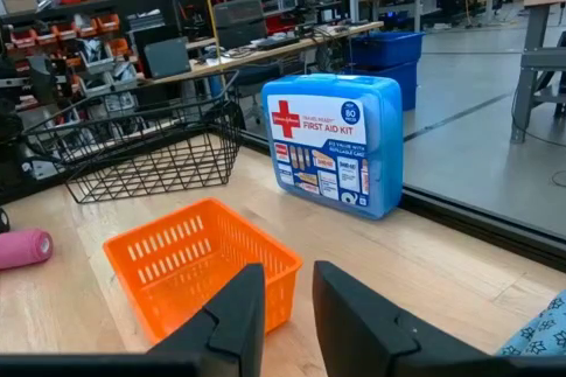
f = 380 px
Input: Measuring sideways from the orange tray near (176,257), which edge of the frame, left or right, could a ruler reach in the shortest distance?
Output: left
Input: If an object sitting exactly at the photo's centre swapped places with the pink gauze roll near (19,249), which way would the pink gauze roll near (19,249) move, left or right?
Output: right
